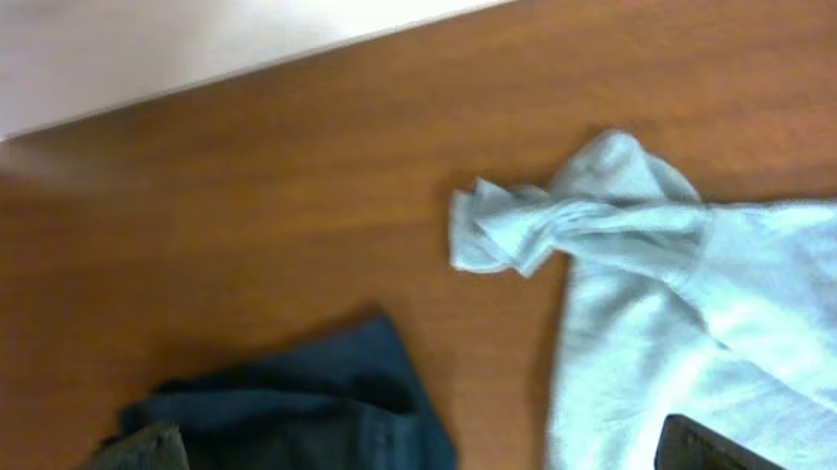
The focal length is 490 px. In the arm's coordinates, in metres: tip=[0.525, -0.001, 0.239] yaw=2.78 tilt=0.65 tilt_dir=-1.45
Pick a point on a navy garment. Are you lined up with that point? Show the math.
Navy garment: at (322, 457)
Spot straight below the gripper: (544, 361)
Gap right in the image ≈ -0.141 m
Gap up in the image ≈ -0.064 m
Image right, in the arm's axes = (cos(yaw), sin(yaw)) = (cos(2.78), sin(2.78)) = (-0.935, 0.354)
Image up, in the arm's axes = (-sin(yaw), cos(yaw)) = (-0.354, -0.935)
Move = gap right × image right + gap up × image up = -0.141 × (-0.935, 0.354) + (-0.064) × (-0.354, -0.935) = (0.154, 0.010) m
Goal = tip + move = (0.525, -0.001) + (0.154, 0.010) = (0.679, 0.009) m
Length of the move = √(0.154² + 0.010²) = 0.154 m
Lined up (within 0.02 m)? 0.154 ≥ 0.02, so no
